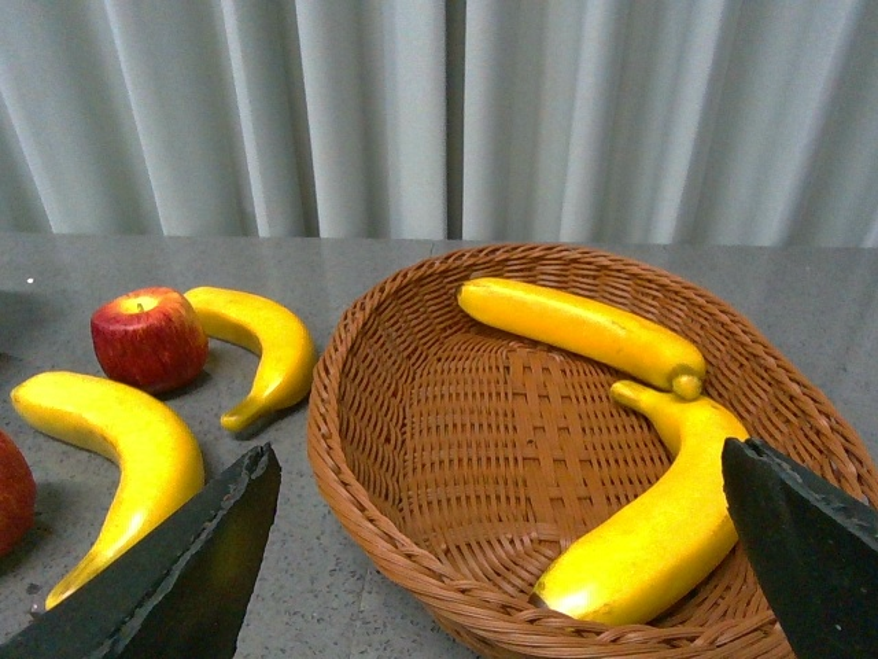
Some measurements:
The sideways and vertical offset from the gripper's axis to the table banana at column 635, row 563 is 6.8 cm right and 11.3 cm down.
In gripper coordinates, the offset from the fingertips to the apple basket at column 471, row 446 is 1.0 cm right, 14.9 cm down and 17.2 cm forward.
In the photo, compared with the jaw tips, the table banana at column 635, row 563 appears lower.
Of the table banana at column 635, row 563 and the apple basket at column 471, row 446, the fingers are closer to the table banana.
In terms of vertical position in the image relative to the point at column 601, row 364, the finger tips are further down.
